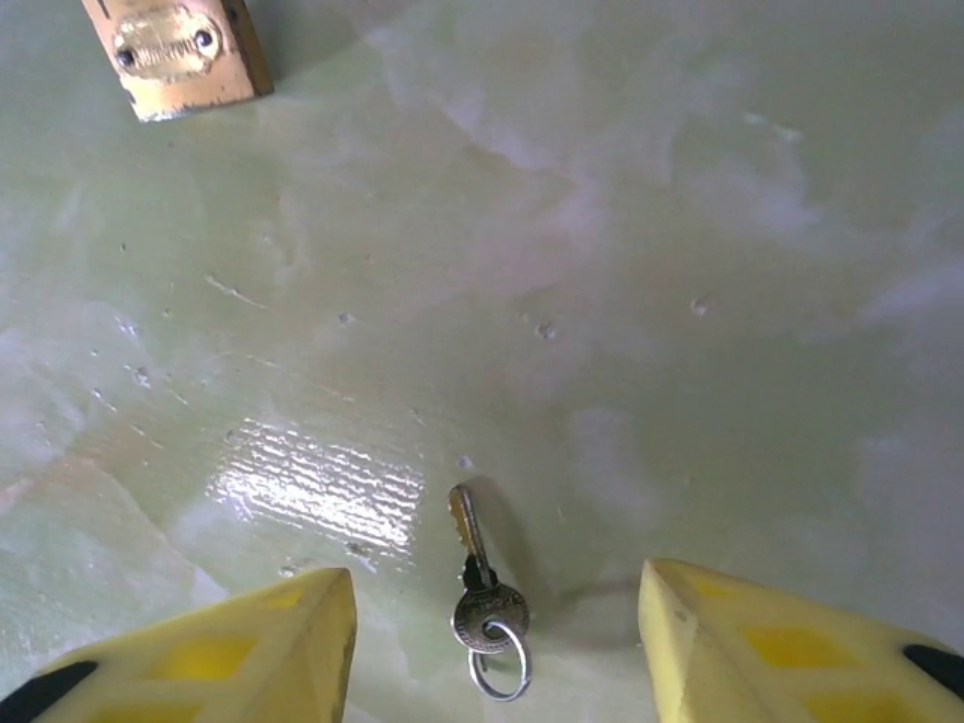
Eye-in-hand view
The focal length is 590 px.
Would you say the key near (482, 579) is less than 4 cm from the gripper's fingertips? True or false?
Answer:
True.
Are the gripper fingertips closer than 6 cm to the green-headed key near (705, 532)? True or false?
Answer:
No green-headed key in this image.
